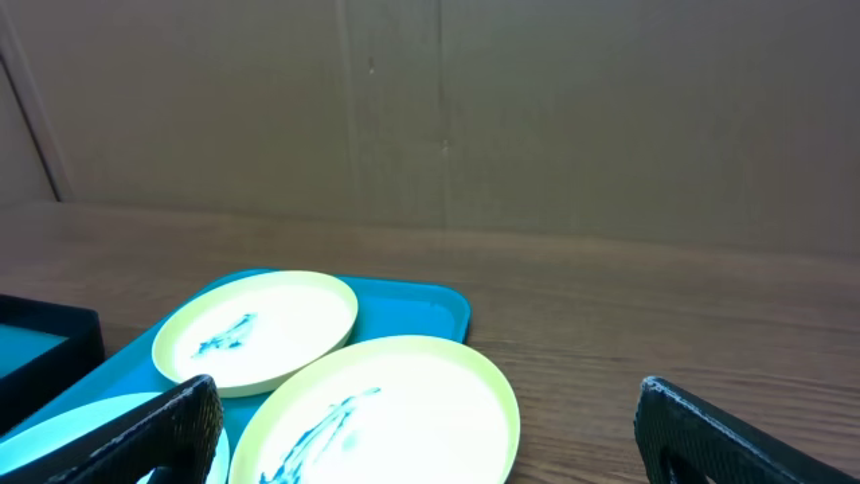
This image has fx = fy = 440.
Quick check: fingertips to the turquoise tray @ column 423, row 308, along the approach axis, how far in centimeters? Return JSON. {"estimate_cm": 31.3}
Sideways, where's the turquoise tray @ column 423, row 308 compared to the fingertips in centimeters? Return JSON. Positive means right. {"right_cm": -0.5}
